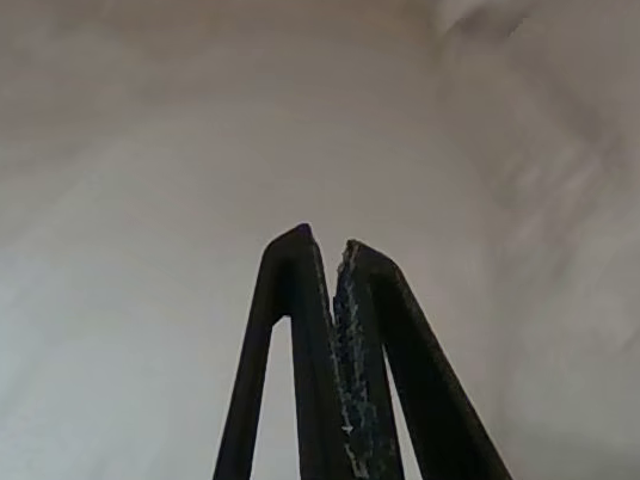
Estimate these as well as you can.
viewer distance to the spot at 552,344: 654 millimeters
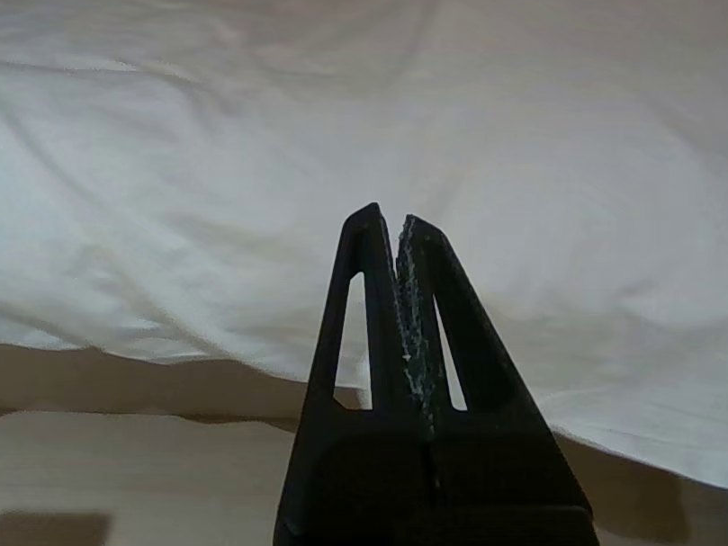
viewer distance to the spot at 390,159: 528 millimeters
